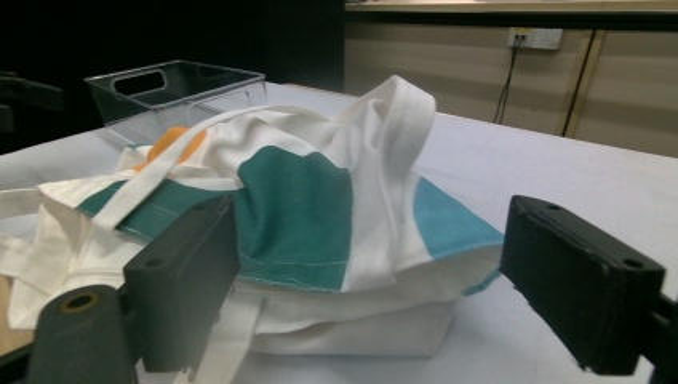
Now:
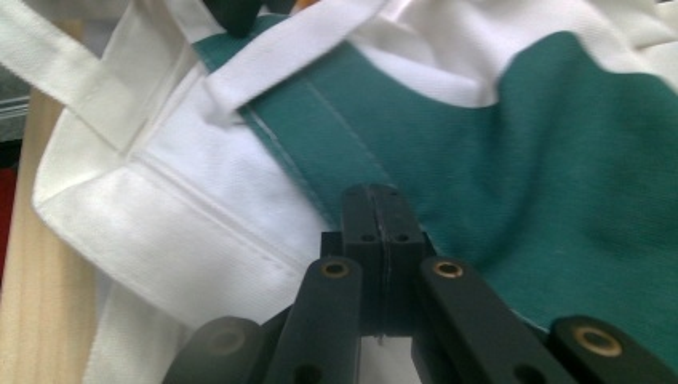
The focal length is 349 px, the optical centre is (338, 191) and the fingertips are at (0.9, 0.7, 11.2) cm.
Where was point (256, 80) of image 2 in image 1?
[122, 211]
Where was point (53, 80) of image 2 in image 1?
[6, 265]
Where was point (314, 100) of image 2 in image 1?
[155, 209]
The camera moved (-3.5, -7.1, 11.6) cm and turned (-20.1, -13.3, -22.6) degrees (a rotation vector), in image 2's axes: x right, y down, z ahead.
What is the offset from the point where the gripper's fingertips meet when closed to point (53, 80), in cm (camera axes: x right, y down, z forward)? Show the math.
Same point in image 1: (6, 265)
Lens distortion: small
Corrected for the turn = (6, 265) rotated by (20.1, 13.3, 22.6) degrees = (142, 39)
Shift in x = 142 - 53 = 89 px
Pixels from centre = 142 - 338 = -196 px
Depth = (focal length × move right - pixels from centre × move ahead) / shift = (349 × (-3.5) - (-196) × 11.6) / 89 = (-1221.5 - (-2273.6)) / 89 = 1052.1 / 89 = 11.8 cm
Right of the camera = (x - centre x) × depth / focal length = (53 - 338) × 11.8 / 349 = -9.6 cm
Down from the camera = (y - centre y) × depth / focal length = (80 - 191) × 11.8 / 349 = -3.8 cm
From the fingertips = (right, down, depth) - fingertips = (-9.6, -3.8, 11.8) - (0.9, 0.7, 11.2) = (-10.5, -4.5, 0.6) cm
Between the fingers? no
